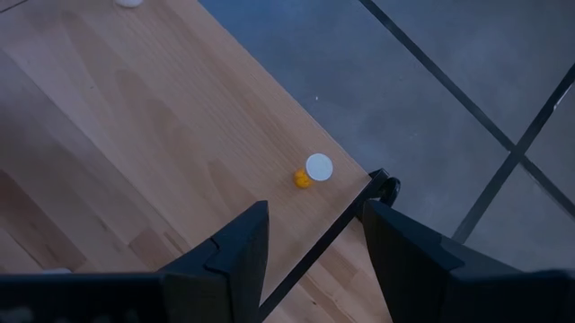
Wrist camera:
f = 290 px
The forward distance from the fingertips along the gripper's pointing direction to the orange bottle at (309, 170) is 154 mm.
